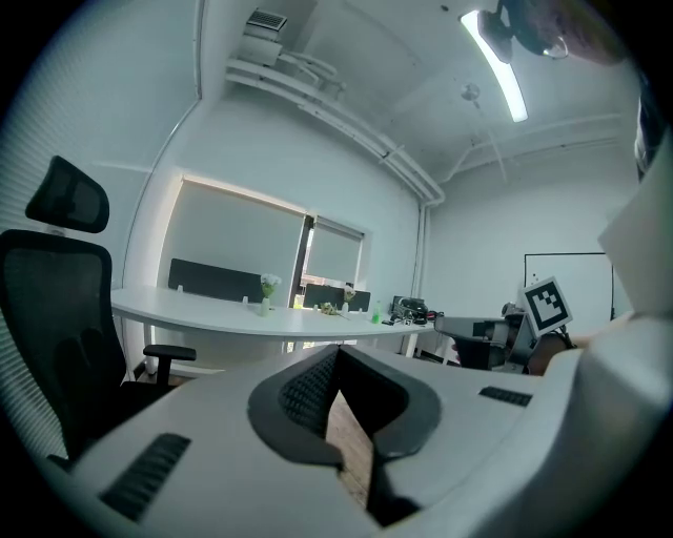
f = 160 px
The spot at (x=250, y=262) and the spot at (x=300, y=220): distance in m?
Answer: 0.64
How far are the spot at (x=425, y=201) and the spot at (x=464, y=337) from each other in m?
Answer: 2.92
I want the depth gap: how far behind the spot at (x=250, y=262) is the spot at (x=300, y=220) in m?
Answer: 0.24
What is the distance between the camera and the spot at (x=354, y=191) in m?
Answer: 1.77
